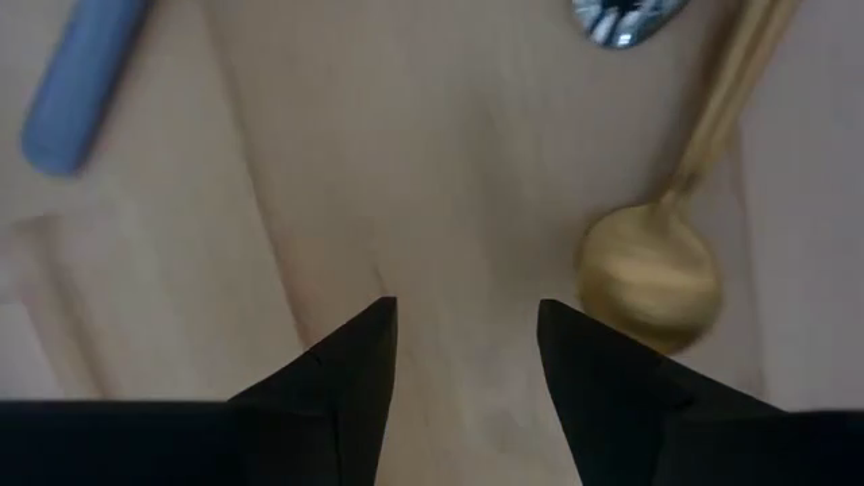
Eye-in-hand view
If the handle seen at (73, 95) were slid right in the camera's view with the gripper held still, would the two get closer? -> yes
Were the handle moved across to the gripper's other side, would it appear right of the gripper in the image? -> yes
